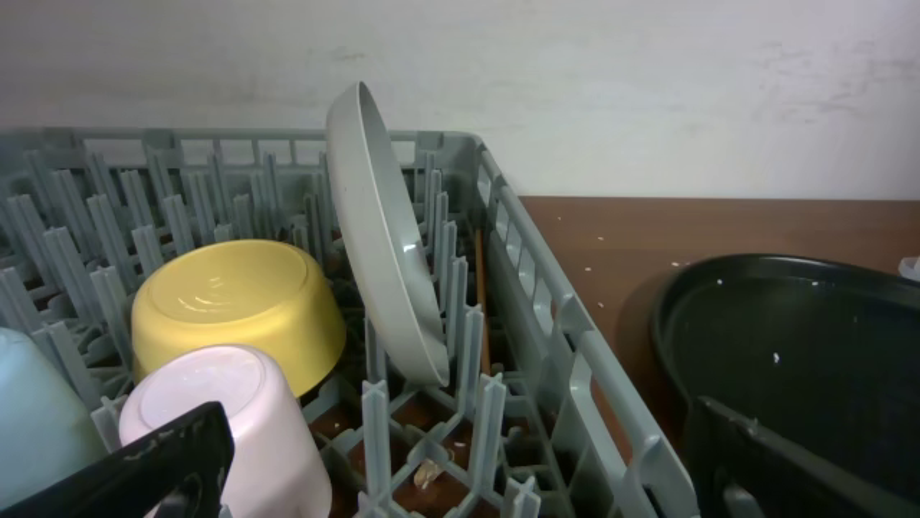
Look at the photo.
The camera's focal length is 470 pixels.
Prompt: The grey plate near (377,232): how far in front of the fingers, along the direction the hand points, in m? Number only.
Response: 0.106

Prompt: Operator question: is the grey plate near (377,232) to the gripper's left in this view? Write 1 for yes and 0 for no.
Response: 1

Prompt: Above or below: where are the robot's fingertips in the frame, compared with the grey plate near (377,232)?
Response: below

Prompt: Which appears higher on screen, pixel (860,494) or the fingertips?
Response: the fingertips

